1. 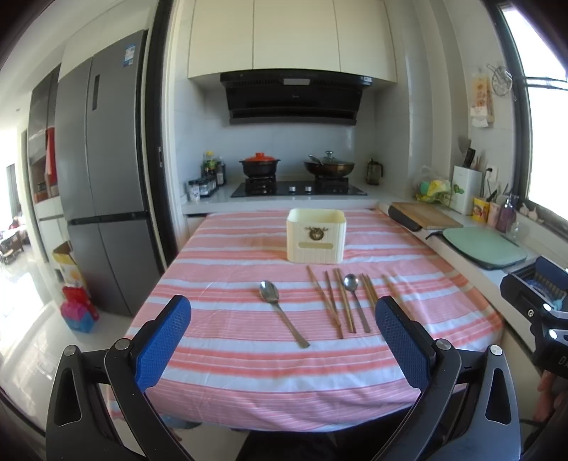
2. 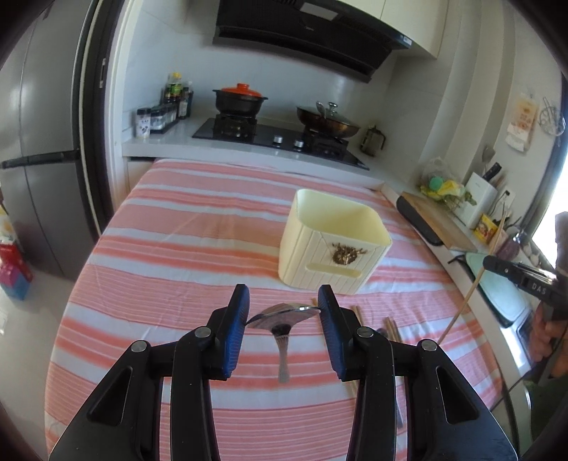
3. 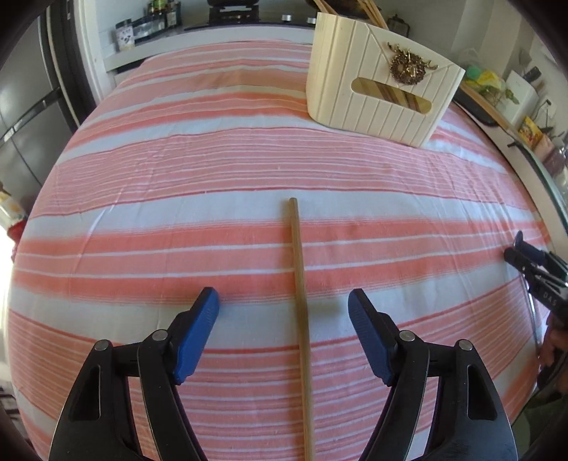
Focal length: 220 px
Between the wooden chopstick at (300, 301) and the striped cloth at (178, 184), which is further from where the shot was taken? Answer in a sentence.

The striped cloth is the farther one.

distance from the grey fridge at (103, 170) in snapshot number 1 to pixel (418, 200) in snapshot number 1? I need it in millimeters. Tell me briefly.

1778 mm or so.

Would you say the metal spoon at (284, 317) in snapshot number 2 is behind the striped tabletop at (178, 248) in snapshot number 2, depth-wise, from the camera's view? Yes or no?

No.

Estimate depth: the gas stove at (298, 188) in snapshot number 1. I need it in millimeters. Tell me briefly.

Maybe 1273 mm.

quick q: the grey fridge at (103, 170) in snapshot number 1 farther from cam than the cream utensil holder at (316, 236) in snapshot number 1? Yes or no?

Yes.

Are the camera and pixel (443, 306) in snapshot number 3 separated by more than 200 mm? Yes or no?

No.

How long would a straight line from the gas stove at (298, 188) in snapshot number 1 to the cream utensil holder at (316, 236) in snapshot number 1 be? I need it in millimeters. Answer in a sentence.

That's roughly 753 mm.

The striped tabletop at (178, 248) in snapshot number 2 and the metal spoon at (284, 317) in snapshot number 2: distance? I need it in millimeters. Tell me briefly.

Close to 318 mm.

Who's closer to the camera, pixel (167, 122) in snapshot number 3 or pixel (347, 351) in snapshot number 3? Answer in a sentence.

Pixel (347, 351) in snapshot number 3 is nearer the lens.

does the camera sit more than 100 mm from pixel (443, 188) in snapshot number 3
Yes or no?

Yes.

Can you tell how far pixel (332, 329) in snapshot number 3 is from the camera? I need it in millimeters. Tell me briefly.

Roughly 114 mm from the viewpoint.

